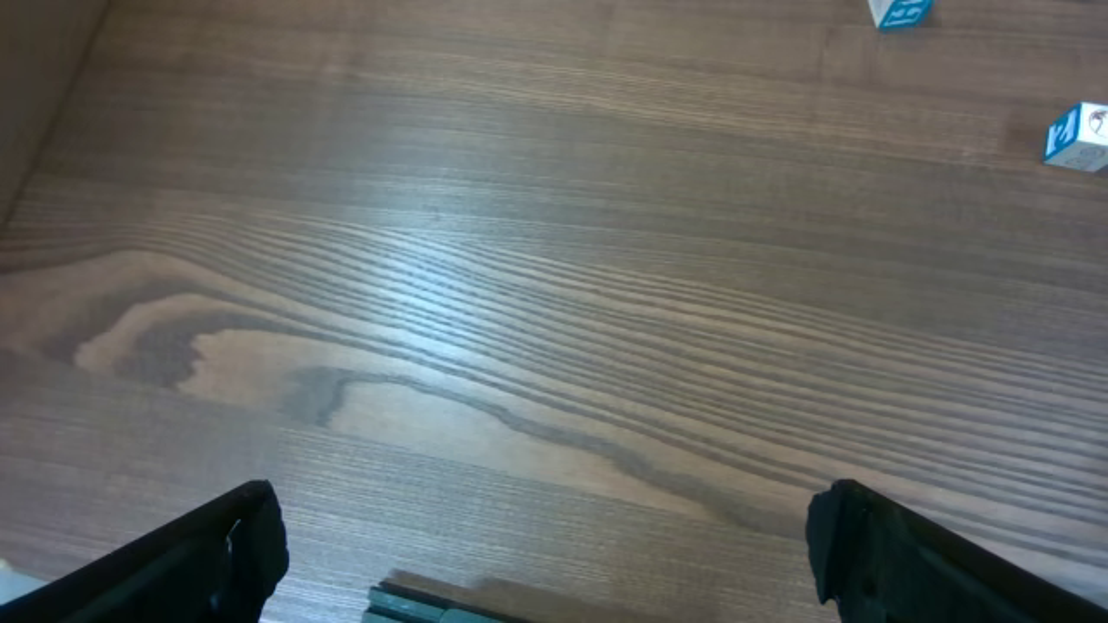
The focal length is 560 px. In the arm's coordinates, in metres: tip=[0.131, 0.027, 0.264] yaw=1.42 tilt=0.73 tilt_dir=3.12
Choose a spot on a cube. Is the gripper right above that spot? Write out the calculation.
Cube: at (1079, 130)
Spot straight below the gripper: (604, 477)
Error right in the picture ≈ 0.302 m
Error up in the picture ≈ 0.211 m
Picture right, in the arm's axes = (cos(yaw), sin(yaw)) = (cos(1.42), sin(1.42)) = (0.150, 0.989)
Picture up, in the arm's axes = (-sin(yaw), cos(yaw)) = (-0.989, 0.150)
Move = error right * picture right + error up * picture up = 0.302 * (0.150, 0.989) + 0.211 * (-0.989, 0.150) = (-0.163, 0.330) m
Goal = tip + move = (0.131, 0.027) + (-0.163, 0.330) = (-0.032, 0.357) m
Length of the move = sqrt((-0.163)^2 + 0.330^2) = 0.368 m
Lined up (within 0.02 m)? 0.368 >= 0.02, so no
